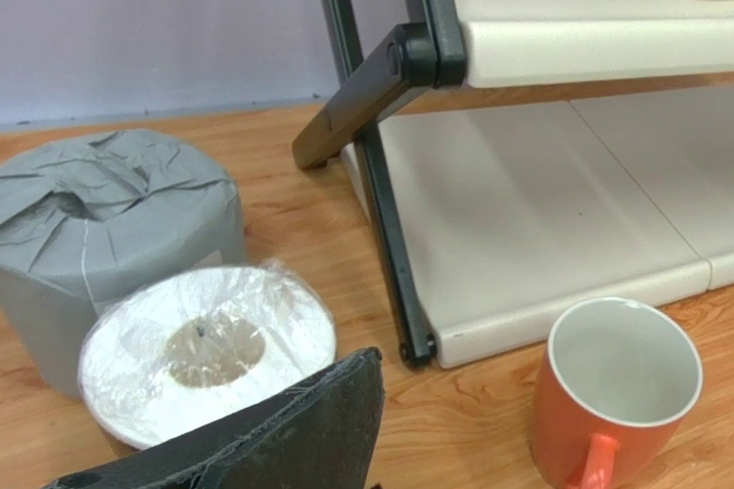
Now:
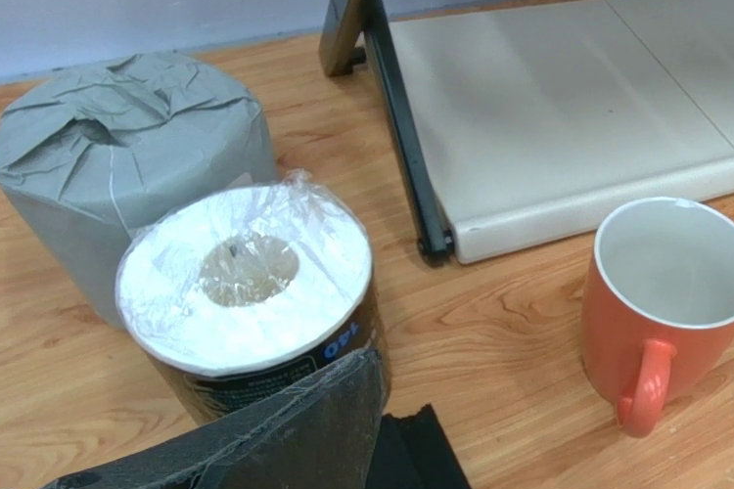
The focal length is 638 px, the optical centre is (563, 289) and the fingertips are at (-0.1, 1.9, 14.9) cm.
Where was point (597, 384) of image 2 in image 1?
[543, 470]
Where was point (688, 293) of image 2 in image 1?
[632, 392]
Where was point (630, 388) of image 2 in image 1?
[575, 478]
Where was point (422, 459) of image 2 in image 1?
out of view
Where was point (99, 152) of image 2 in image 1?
[73, 225]
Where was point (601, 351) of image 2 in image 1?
[549, 439]
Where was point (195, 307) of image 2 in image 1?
[161, 389]
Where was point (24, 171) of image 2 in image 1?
out of view
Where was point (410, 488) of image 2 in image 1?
out of view
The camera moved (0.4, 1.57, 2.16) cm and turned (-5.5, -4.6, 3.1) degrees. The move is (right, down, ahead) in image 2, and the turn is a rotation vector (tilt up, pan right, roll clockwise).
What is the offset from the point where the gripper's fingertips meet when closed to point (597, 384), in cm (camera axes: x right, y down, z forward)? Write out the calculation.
In image 1: (543, 470)
Lens distortion: small
With the camera's turn undone = (543, 470) rotated by (5.5, 4.6, -3.1) degrees = (602, 405)
Parallax in y = 405 - 384 = 21 px
Pixels from centre = 405 - 289 = 116 px
Depth = (focal length * move down - pixels from centre * move ahead) / parallax = (638 * 1.57 - 116 * 2.16) / 21 = (1001.66 - 250.56) / 21 = 751.1 / 21 = 35.8 cm
Right of the camera = (x - centre x) * depth / focal length = (597 - 563) * 35.8 / 638 = 1.9 cm
Down from the camera = (y - centre y) * depth / focal length = (384 - 289) * 35.8 / 638 = 5.3 cm
Offset = (right, down, depth) - fingertips = (1.9, 5.3, 35.8) - (-0.1, 1.9, 14.9) = (2.0, 3.4, 20.9) cm
Is that point where the fingertips would close? no
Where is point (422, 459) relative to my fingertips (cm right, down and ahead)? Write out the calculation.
In image 1: out of view, so can't triangulate
Depth: about 31.8 cm
Right of the camera = (x - centre x) * depth / focal length = (422 - 563) * 31.8 / 638 = -7.0 cm
Down from the camera = (y - centre y) * depth / focal length = (459 - 289) * 31.8 / 638 = 8.5 cm
Offset = (right, down, depth) - fingertips = (-7.0, 8.5, 31.8) - (-0.1, 1.9, 14.9) = (-6.9, 6.6, 16.9) cm
Is that point where the fingertips would close? no
